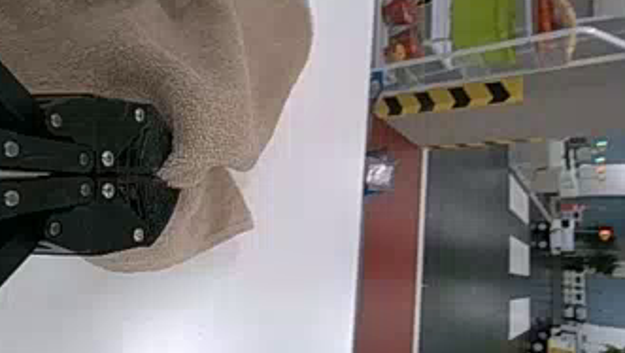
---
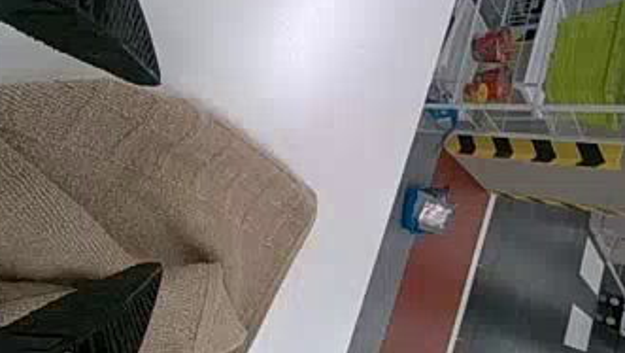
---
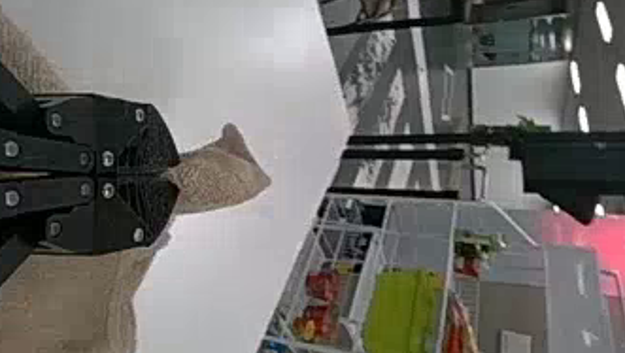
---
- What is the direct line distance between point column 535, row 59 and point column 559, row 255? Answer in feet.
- ~30.8 feet
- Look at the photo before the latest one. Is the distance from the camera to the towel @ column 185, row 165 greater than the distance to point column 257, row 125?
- no
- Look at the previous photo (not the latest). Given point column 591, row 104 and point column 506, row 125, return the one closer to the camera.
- point column 591, row 104
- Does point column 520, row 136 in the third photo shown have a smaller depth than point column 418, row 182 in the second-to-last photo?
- yes
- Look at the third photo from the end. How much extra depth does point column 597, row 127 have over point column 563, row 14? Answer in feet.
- ~3.3 feet
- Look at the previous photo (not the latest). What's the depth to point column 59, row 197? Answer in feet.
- ~0.7 feet
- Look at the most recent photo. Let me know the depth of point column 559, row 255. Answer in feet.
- ~5.4 feet
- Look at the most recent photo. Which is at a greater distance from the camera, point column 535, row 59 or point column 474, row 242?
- point column 535, row 59
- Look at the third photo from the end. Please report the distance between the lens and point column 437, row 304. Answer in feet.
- ~10.8 feet
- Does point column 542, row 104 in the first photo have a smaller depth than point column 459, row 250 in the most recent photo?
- no
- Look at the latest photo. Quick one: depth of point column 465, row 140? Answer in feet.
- ~6.2 feet
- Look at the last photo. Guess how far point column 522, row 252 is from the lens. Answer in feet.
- ~6.4 feet
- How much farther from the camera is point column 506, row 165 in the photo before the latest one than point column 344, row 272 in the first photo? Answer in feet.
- 5.5 feet
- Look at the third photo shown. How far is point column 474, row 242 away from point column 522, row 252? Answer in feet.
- ~1.6 feet
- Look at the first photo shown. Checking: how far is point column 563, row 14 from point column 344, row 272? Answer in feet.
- ~4.1 feet
